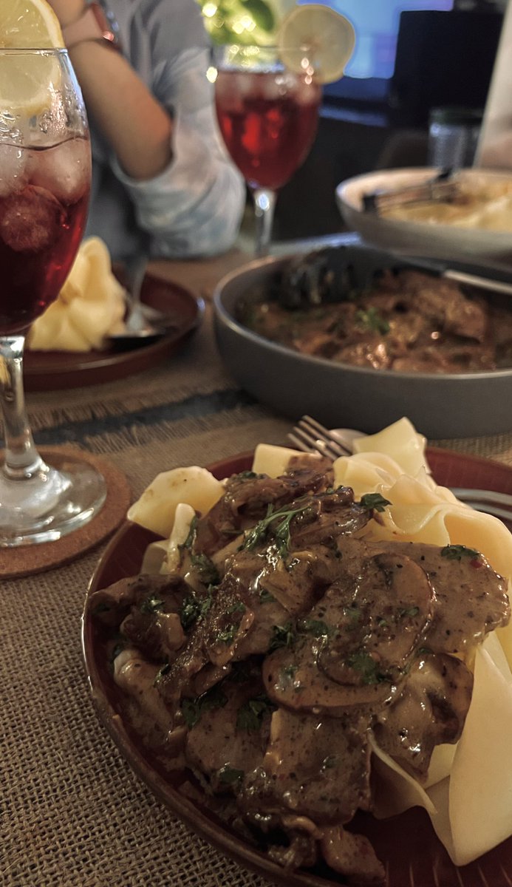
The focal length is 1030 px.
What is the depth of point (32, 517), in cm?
61.1
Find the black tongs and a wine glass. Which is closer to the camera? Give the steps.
Black tongs: at (414, 192), depth ~ 103.5 cm
Wine glass: at (265, 121), depth ~ 90.3 cm
Compare the depths: 90.3 < 103.5
Closer: wine glass
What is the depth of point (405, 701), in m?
0.470
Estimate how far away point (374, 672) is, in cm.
46.4
